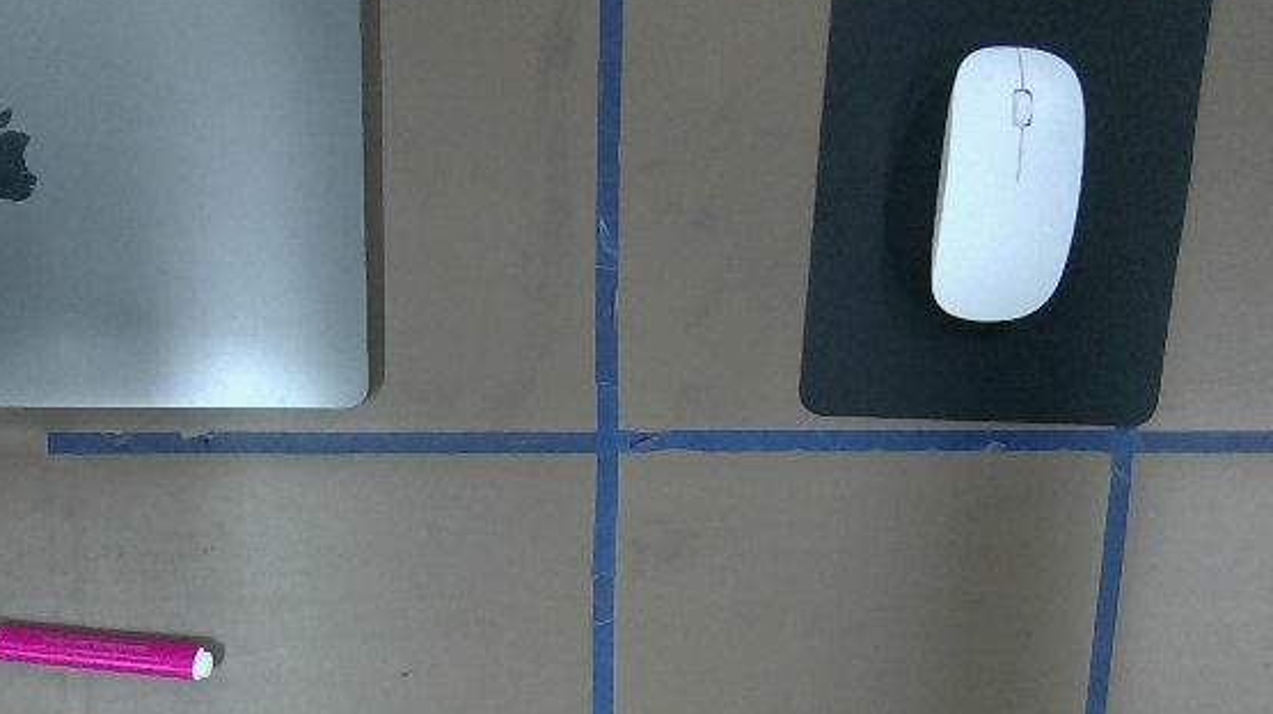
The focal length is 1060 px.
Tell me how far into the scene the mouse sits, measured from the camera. approx. 44.6 cm
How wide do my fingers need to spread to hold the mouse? approx. 6.1 cm
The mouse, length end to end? approx. 11.3 cm
